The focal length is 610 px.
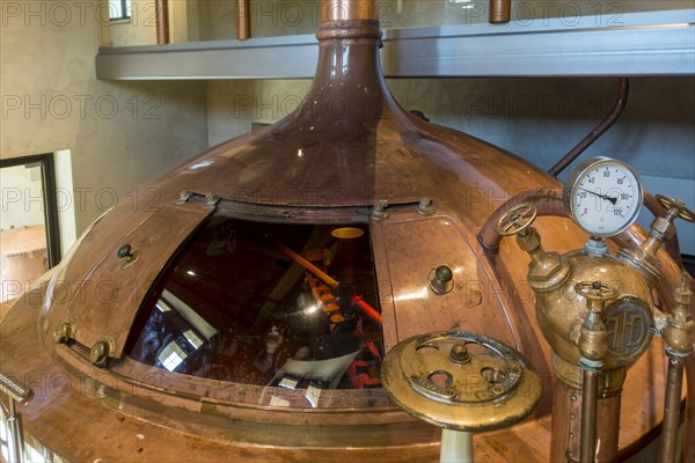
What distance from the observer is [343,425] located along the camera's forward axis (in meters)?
1.38

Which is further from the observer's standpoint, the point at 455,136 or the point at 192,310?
the point at 455,136

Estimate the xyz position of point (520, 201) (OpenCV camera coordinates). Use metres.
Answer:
(0.38, -0.07, 1.34)

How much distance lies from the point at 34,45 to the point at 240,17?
1.57 metres

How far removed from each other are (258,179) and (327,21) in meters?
0.60

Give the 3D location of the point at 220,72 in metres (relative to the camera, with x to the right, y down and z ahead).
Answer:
(-0.74, -0.93, 3.56)

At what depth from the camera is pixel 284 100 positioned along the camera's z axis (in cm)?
469

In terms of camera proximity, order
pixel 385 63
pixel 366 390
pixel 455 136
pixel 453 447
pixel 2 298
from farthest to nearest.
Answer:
pixel 2 298 → pixel 385 63 → pixel 455 136 → pixel 366 390 → pixel 453 447

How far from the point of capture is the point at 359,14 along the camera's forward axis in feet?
6.17

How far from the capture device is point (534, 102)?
334 cm

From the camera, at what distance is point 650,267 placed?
112 centimetres

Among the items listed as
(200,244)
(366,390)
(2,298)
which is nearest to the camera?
(366,390)

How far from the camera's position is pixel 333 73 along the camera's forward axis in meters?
1.94

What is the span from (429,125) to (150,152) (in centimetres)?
334

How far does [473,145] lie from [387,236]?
2.03ft

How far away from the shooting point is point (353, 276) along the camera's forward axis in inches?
61.1

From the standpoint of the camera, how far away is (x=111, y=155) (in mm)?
4559

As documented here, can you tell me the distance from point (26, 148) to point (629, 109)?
3634 millimetres

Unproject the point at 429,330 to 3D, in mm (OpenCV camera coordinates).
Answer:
(188, 228, 1397)

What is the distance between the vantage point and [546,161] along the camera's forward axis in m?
3.37

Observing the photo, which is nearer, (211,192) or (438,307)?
(438,307)

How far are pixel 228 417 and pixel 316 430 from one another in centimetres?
21
